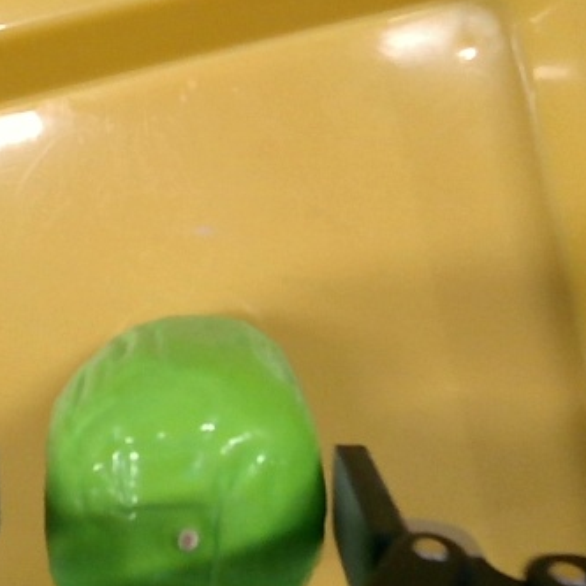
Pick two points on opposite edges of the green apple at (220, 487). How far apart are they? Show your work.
Actual span ≈ 5.8 cm
Edges: (44, 487), (324, 487)
Span in the image = 324 − 44 = 280 px
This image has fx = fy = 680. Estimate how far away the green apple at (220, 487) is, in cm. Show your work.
Depth = focal length × actual span / span in the image = 680 × 5.8 / 280 = 14.1 cm
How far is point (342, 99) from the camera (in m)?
0.20
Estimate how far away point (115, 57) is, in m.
0.20
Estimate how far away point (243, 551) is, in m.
0.13
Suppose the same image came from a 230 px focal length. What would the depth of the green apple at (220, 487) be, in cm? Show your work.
Depth = focal length × actual span / span in the image = 230 × 5.8 / 280 = 4.8 cm
